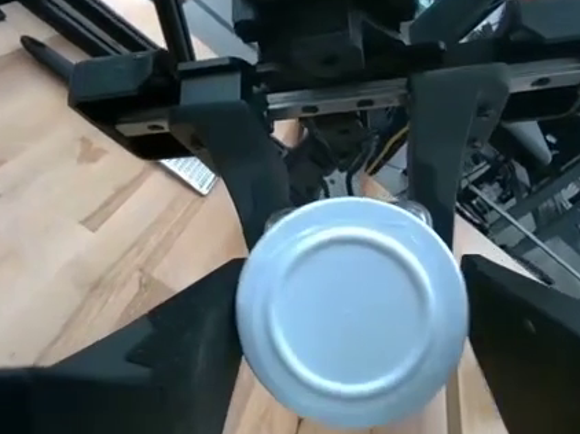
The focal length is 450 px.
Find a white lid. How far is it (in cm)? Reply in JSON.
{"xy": [353, 302], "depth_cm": 8.5}
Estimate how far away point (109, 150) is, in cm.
42.9
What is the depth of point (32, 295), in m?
0.308
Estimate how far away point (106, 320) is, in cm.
33.0
